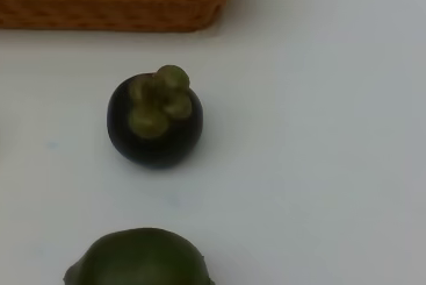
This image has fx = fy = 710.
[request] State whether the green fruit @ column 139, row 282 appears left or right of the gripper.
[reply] left
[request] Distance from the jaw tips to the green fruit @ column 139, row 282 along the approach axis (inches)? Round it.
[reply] 8
